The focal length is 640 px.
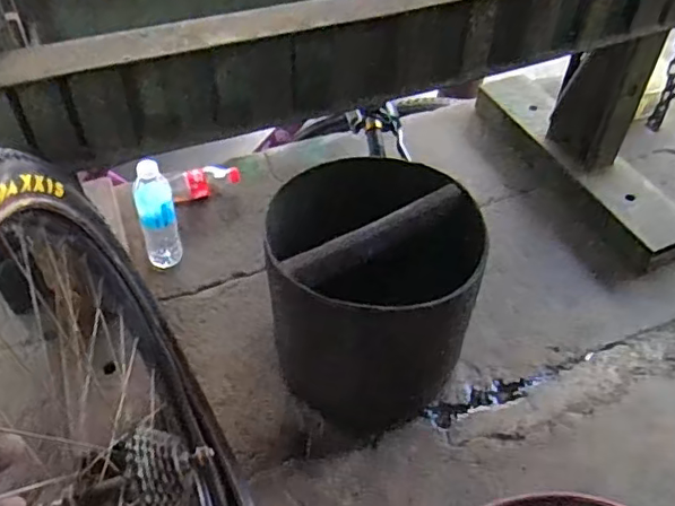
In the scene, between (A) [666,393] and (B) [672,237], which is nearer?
(A) [666,393]

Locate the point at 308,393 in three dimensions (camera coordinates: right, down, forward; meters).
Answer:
(-0.046, 0.220, 1.006)

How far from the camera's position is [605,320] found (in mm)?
1131

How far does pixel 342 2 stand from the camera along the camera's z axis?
755 millimetres

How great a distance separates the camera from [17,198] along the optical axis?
1.725 ft

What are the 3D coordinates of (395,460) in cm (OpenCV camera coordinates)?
(8.5, 30.5, 94.3)

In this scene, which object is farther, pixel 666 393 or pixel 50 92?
pixel 666 393

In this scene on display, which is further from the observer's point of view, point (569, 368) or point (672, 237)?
point (672, 237)

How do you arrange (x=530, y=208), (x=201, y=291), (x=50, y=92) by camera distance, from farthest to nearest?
(x=530, y=208) > (x=201, y=291) > (x=50, y=92)

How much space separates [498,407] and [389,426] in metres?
0.177

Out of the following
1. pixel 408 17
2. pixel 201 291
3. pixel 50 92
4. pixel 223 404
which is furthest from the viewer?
pixel 201 291

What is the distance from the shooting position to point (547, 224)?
1.239 meters

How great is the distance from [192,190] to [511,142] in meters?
0.701

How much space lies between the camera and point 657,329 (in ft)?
3.643

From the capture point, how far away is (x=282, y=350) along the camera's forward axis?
39.93 inches

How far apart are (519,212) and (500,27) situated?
504 millimetres

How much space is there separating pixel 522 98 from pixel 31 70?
1.107 m

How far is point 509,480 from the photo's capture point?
915mm

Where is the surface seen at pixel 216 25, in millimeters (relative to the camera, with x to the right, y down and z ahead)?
(-136, -256, 723)

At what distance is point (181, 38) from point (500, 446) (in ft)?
2.334

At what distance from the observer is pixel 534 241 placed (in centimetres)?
121.5

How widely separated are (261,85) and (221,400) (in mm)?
500

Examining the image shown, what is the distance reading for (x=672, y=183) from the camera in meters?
1.365
